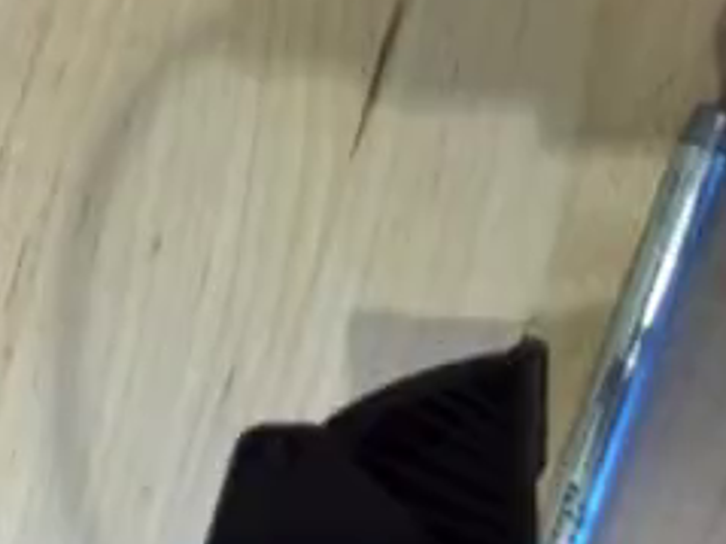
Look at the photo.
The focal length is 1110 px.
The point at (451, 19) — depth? 219 millimetres
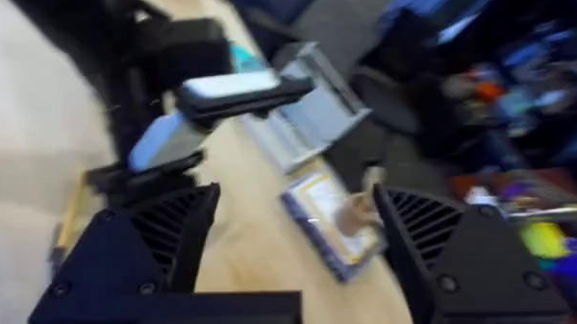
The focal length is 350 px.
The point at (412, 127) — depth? 2113 millimetres
